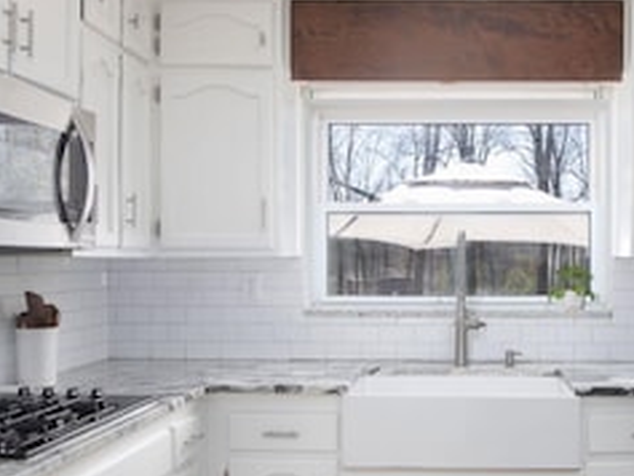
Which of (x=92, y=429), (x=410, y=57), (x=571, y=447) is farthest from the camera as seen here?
(x=410, y=57)

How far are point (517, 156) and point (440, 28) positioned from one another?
0.70 m

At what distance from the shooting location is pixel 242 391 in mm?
2841

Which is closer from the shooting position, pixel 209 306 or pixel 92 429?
pixel 92 429

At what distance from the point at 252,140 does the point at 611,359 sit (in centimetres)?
165

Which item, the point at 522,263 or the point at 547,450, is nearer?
the point at 547,450

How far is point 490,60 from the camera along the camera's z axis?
313 cm

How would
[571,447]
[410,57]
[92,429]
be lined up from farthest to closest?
[410,57]
[571,447]
[92,429]

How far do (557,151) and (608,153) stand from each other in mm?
222

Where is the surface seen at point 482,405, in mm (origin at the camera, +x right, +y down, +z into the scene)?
(555, 552, 2707)

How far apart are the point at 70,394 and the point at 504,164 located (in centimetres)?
196

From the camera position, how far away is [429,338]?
133 inches

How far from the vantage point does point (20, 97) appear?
7.35 feet

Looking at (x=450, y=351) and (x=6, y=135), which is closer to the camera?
(x=6, y=135)

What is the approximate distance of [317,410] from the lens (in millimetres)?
2822

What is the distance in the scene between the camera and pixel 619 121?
3.21 metres

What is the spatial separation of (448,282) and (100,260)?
55.3 inches

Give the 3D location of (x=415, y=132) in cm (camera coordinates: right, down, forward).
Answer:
(44, -45, 360)

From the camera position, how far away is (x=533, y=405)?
8.79 ft

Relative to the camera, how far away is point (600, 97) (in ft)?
11.0

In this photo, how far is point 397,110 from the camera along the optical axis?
358cm

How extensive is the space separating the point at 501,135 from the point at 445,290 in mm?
709

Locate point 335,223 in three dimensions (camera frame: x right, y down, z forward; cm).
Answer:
(10, -6, 362)
